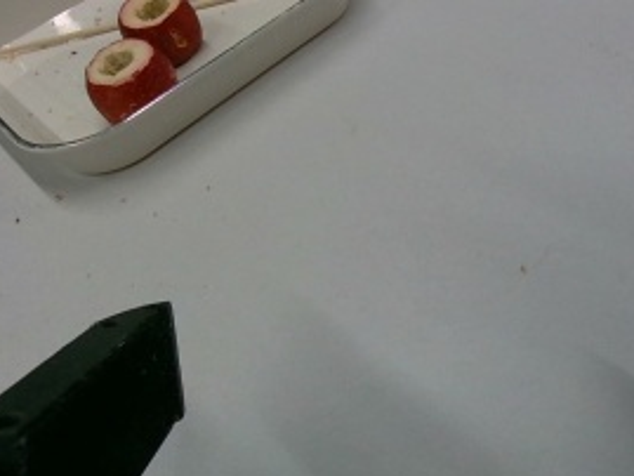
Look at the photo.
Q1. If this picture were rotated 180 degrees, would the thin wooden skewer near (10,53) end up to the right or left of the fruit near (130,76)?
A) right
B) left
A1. A)

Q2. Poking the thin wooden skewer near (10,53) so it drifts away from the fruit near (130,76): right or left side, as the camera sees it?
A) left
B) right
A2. B)

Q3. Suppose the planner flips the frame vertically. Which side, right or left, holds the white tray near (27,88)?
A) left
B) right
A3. A)

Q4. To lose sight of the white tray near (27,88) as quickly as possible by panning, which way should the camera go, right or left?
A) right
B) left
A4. A)

